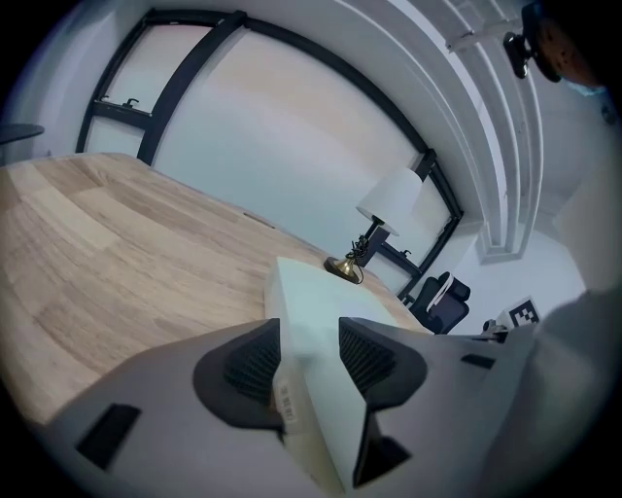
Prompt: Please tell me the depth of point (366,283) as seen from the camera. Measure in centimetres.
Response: Around 54.8 centimetres

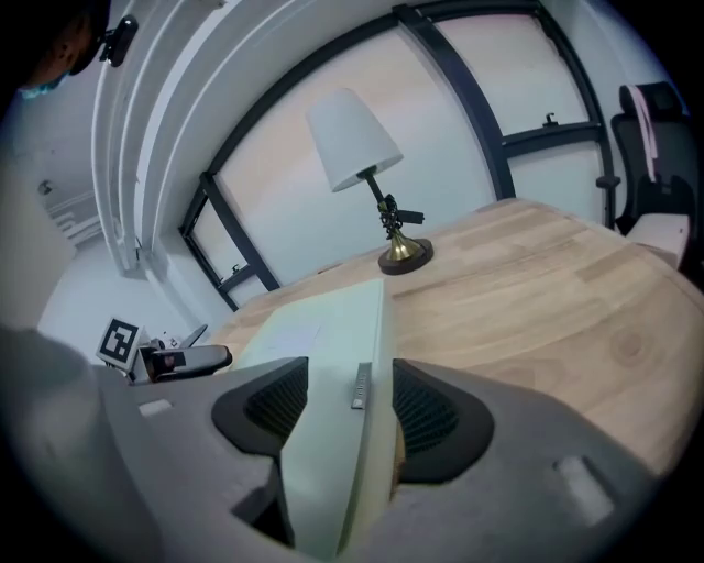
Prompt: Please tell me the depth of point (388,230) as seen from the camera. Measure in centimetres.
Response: Around 33.7 centimetres

